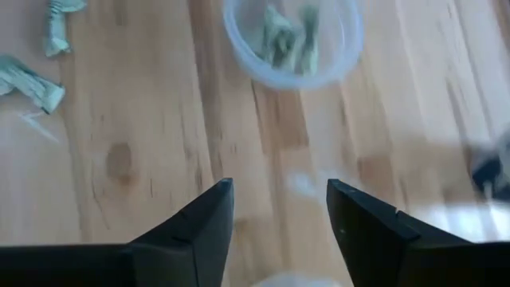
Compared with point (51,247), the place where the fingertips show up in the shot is higher.
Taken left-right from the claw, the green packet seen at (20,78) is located 17.0 centimetres to the left.
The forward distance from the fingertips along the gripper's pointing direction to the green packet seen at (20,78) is 8.0 centimetres.
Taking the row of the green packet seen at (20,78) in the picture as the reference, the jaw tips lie below it.
